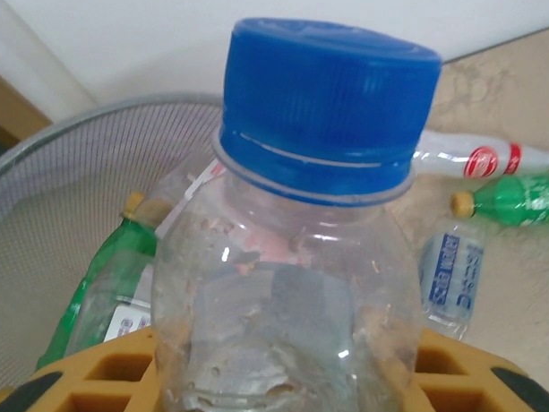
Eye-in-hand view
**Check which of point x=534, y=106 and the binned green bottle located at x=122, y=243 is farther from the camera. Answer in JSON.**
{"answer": "point x=534, y=106"}

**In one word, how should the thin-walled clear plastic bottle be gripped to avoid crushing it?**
Gently

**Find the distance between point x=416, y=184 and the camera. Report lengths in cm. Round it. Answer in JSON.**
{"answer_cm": 47}

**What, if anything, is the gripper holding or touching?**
A clear bottle with a blue cap

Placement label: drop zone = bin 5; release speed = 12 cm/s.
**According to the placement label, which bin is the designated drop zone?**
Bin 5

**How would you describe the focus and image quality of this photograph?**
The image is somewhat soft and grainy, although the main objects remain recognizable.

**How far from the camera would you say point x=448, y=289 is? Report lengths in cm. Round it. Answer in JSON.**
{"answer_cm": 36}

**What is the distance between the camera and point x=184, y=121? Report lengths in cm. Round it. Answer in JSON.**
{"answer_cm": 22}

